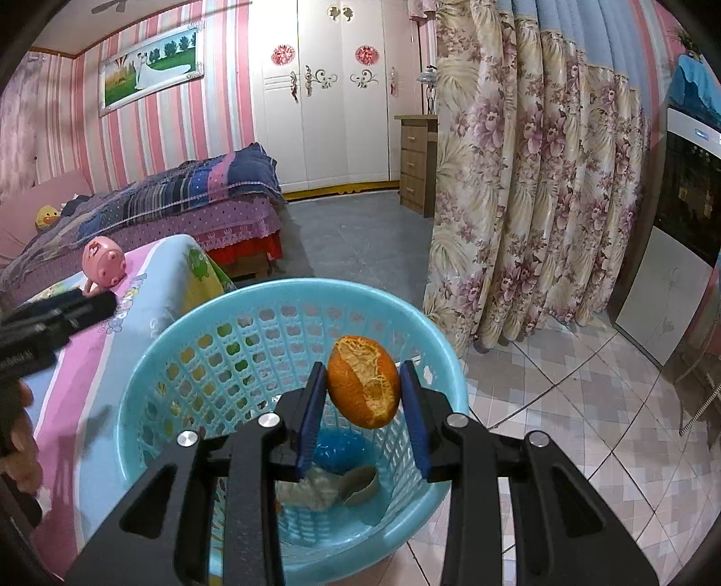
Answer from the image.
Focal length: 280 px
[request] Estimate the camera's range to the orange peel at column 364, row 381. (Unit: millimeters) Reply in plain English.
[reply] The camera sees the orange peel at column 364, row 381 at a depth of 109 mm.
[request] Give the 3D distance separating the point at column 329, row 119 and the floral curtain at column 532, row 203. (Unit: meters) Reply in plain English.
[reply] The estimated distance from the floral curtain at column 532, row 203 to the point at column 329, row 119 is 2.171 m.
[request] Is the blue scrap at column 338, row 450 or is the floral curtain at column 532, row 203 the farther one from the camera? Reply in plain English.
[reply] Comparing the blue scrap at column 338, row 450 with the floral curtain at column 532, row 203, the object at greater depth is the floral curtain.
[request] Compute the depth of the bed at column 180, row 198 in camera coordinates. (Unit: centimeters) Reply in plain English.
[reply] From where the picture was taken, the bed at column 180, row 198 is about 89.9 cm away.
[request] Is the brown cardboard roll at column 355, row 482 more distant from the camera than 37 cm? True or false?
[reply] false
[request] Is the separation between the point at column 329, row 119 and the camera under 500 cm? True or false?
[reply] true
